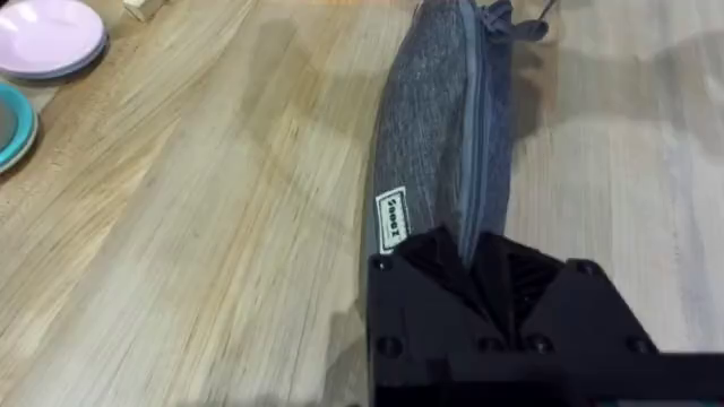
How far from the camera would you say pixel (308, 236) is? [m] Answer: I'd estimate 0.265 metres.
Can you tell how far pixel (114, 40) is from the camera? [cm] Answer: 32.4 centimetres.
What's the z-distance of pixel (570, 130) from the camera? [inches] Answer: It's roughly 13.1 inches from the lens.
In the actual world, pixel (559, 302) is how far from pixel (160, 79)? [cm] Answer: roughly 30.6 centimetres
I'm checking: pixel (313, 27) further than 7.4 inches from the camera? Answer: yep
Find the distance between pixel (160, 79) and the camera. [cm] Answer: Roughly 31.1 centimetres from the viewpoint.
